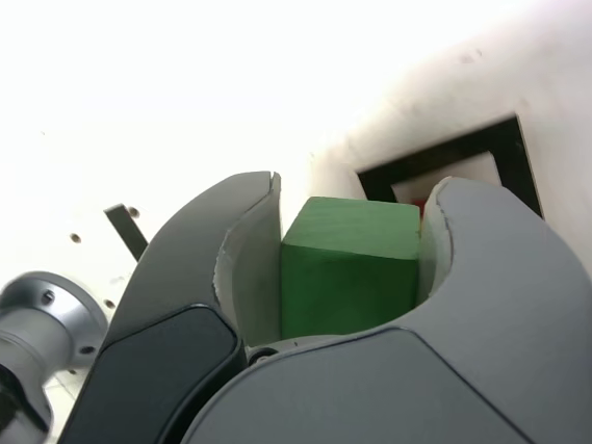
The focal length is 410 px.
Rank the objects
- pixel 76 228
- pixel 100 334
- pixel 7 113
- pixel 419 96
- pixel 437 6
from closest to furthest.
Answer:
pixel 437 6 < pixel 419 96 < pixel 7 113 < pixel 76 228 < pixel 100 334

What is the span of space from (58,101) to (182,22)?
11.0cm

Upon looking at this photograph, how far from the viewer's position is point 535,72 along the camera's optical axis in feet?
0.735

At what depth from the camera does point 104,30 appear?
0.249m

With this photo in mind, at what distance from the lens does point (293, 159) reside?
0.877ft

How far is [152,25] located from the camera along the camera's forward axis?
24.3 cm

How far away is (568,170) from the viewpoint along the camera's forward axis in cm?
24.4

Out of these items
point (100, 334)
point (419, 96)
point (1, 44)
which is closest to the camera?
point (419, 96)

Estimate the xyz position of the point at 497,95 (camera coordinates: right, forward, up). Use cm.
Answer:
(11.4, 23.2, 7.2)

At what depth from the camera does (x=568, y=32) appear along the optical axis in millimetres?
214

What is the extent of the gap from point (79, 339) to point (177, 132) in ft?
0.699

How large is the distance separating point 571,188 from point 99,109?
30.8 centimetres

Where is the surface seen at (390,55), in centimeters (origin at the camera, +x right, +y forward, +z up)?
(5.4, 23.1, 9.5)

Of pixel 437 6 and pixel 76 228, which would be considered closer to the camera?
pixel 437 6

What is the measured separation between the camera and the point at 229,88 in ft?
0.831

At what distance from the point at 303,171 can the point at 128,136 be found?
4.94 inches

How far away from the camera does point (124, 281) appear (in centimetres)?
33.7

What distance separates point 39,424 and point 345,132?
313mm

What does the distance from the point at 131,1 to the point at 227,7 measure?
61 millimetres

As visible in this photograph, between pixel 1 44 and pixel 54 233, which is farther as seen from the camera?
pixel 54 233

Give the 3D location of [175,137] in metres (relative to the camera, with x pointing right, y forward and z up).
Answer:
(-0.083, 0.274, 0.058)

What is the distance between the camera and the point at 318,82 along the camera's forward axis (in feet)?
0.799

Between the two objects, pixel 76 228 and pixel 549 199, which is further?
pixel 76 228
